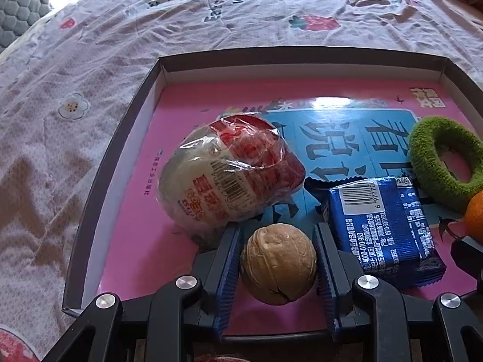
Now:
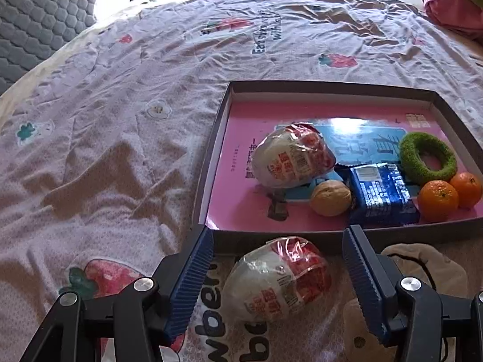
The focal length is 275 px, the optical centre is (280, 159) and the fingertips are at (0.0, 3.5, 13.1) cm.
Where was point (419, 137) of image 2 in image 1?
[439, 126]
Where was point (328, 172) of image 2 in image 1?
[294, 193]
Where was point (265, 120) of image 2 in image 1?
[206, 108]
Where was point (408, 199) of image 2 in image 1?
[430, 249]
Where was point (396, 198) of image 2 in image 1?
[410, 248]
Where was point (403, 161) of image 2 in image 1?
[417, 166]
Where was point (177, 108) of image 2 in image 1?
[97, 102]
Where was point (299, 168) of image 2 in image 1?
[231, 202]
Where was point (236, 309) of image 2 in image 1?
out of view
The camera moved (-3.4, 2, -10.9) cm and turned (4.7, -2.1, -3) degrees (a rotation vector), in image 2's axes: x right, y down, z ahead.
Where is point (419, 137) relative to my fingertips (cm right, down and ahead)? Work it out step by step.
Same point in image 1: (439, 126)
Lens distortion: large, but it mostly cancels out here
Corrected for the turn = (439, 126) rotated by (-4.7, 2.1, 3) degrees = (453, 157)
Disparity in x = 453 - 419 = 34 px
Pixels from centre = 453 - 280 = 173 px
Depth = (focal length * move right - pixels from centre * move ahead) / disparity = (275 * (-3.4) - 173 * (-10.9)) / 34 = (-935 - (-1885.7)) / 34 = 950.7 / 34 = 28.0 cm
Right of the camera ~ 15.6 cm
Down from the camera ~ -2.4 cm
From the fingertips = (right, down, depth) - fingertips = (15.6, -2.4, 28.0) - (0.0, 3.5, 13.1) = (15.6, -5.9, 14.9) cm
Would the fingertips close on that exact spot? no
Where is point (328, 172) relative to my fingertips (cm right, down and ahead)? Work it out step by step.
Same point in image 1: (294, 193)
Lens distortion: small
Corrected for the turn = (294, 193) rotated by (-4.7, 2.1, 3) degrees = (302, 217)
Disparity in y = 217 - 172 = 45 px
Pixels from centre = 217 - 159 = 58 px
Depth = (focal length * move down - pixels from centre * move ahead) / disparity = (275 * 2 - 58 * (-10.9)) / 45 = (550 - (-632.2)) / 45 = 1182.2 / 45 = 26.3 cm
Right of the camera = (x - centre x) * depth / focal length = (328 - 280) * 26.3 / 275 = 4.6 cm
Down from the camera = (y - centre y) * depth / focal length = (172 - 159) * 26.3 / 275 = 1.2 cm
From the fingertips = (right, down, depth) - fingertips = (4.6, 1.2, 26.3) - (0.0, 3.5, 13.1) = (4.6, -2.3, 13.2) cm
Would the fingertips close on that exact spot? no
